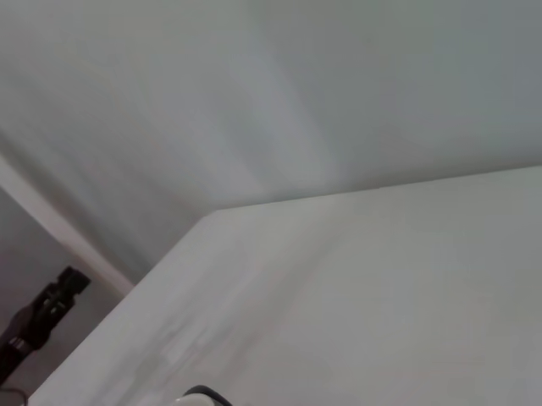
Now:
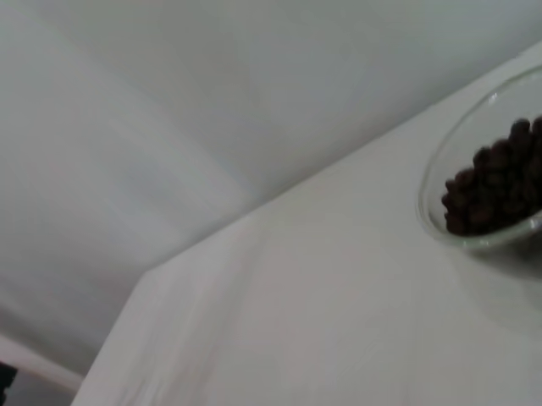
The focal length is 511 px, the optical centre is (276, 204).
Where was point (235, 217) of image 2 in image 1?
[319, 192]
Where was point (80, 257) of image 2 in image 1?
[159, 177]
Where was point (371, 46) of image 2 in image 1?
[529, 80]
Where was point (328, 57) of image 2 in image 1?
[478, 75]
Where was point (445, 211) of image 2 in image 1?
out of view
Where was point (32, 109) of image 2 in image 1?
[161, 33]
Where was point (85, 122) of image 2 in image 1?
[208, 60]
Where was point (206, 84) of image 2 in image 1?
[339, 62]
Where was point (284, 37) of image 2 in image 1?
[439, 43]
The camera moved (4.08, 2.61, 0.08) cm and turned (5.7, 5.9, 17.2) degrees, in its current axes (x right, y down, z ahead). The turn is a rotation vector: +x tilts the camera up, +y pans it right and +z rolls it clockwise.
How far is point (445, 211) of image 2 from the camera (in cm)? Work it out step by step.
Same point in image 1: out of view, so can't triangulate
Depth ~ 20.6 cm
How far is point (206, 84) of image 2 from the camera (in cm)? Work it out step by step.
Same point in image 1: (339, 62)
Lens distortion: small
Without the rotation = (339, 62) rotated by (-5.7, -5.9, -17.2) degrees = (250, 111)
Parallax in x = 250 - 206 = 44 px
Pixels from centre = 250 - 276 = -26 px
Depth = (focal length * move right - pixels from centre * move ahead) / parallax = (511 * 4.08 - (-26) * 0.08) / 44 = (2084.88 - (-2.08)) / 44 = 2086.96 / 44 = 47.4 cm
